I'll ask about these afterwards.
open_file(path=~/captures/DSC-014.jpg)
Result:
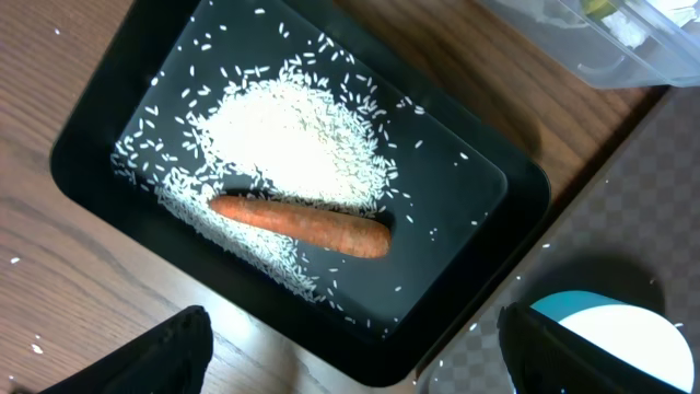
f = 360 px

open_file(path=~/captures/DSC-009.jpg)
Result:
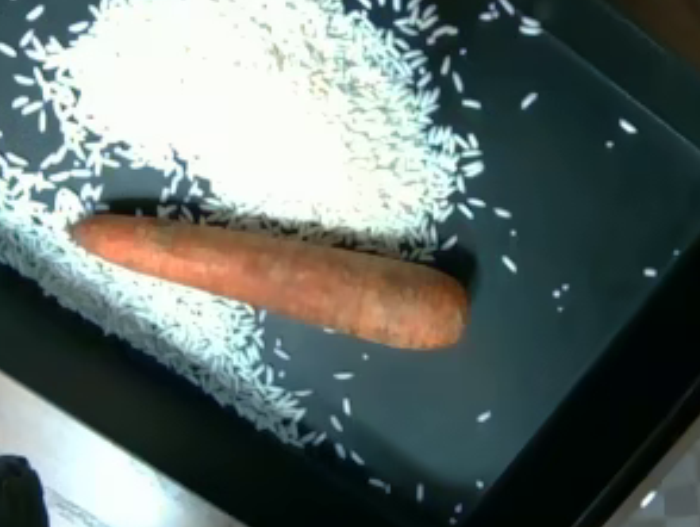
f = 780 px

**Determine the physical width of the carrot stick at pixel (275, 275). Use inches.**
~0.9in.

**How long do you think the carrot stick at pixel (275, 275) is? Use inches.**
~5.1in.

